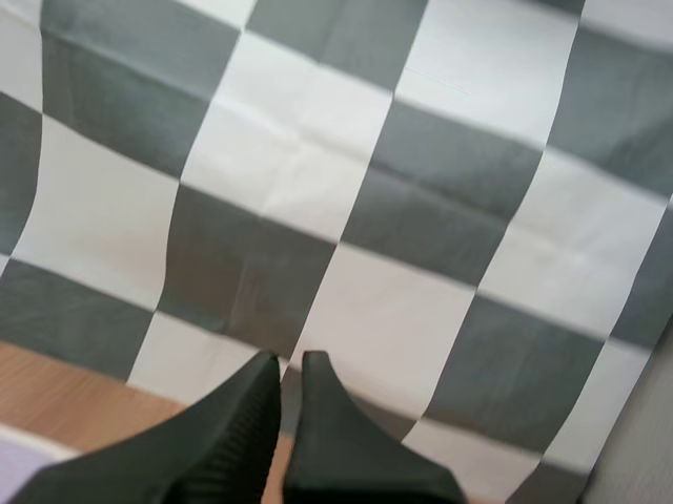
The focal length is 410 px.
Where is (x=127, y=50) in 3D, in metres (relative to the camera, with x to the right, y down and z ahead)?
(-0.190, -0.185, 0.363)

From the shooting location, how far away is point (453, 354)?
44.5cm

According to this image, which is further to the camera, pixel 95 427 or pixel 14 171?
pixel 14 171

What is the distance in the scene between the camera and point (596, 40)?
0.41m

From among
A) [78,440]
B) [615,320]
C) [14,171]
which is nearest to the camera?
[78,440]

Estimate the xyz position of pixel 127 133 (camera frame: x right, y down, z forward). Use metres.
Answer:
(-0.197, -0.114, 0.376)

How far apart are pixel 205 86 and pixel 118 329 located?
0.27m

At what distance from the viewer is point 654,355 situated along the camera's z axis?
1.505 feet

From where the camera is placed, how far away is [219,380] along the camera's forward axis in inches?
17.78

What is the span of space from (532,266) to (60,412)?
0.48m

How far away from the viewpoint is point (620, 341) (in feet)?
1.49

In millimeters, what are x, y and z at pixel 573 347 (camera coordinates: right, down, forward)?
(262, 102, 451)

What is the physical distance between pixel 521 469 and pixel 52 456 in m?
0.48

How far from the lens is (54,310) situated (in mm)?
431

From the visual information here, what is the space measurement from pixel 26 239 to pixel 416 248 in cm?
40.5

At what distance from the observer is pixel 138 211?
40.0 centimetres

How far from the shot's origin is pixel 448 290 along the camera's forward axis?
427 millimetres

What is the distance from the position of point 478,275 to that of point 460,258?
30 mm

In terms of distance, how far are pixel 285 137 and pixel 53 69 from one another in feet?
0.72

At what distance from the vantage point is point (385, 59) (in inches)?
15.59

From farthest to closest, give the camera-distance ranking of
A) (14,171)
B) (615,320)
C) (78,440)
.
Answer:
1. (615,320)
2. (14,171)
3. (78,440)

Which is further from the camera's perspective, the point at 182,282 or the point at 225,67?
the point at 182,282
